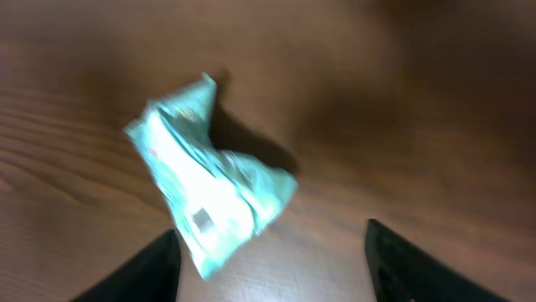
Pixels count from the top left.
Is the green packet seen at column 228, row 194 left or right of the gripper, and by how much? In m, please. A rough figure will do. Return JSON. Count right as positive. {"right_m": -0.02}
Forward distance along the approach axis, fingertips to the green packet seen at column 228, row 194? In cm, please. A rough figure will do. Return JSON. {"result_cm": 6}
